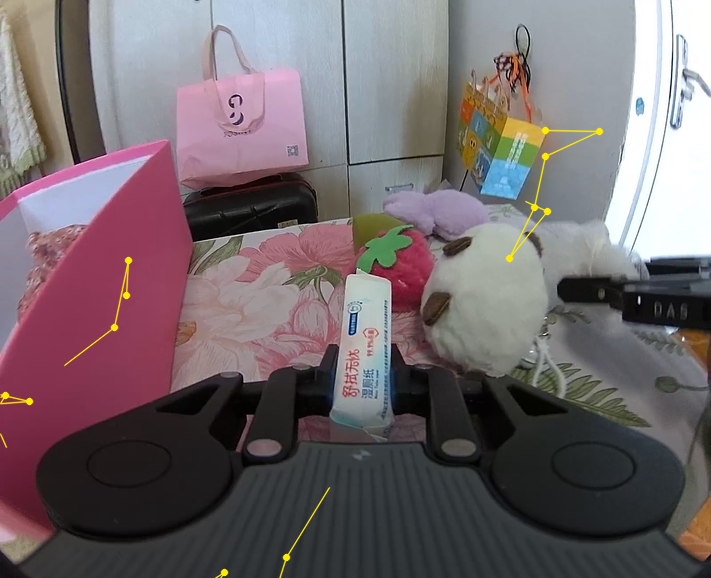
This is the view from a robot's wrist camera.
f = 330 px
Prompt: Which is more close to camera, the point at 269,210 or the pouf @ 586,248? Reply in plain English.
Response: The pouf @ 586,248, it seems.

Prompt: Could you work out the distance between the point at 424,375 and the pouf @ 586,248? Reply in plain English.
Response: ~6.5 inches

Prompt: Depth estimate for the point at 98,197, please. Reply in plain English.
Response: Maybe 9.1 inches.

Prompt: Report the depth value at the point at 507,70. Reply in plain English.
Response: 23.8 inches from the camera.

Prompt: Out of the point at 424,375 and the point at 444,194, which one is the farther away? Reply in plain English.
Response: The point at 444,194.

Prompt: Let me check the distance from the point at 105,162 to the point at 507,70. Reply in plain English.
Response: Around 30.8 inches, point to point.

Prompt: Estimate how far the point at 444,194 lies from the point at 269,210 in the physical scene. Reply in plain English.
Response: They're about 20.0 inches apart.

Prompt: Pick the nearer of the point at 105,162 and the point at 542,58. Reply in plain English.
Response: The point at 105,162.

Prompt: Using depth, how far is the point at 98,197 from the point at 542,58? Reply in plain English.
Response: approx 32.9 inches

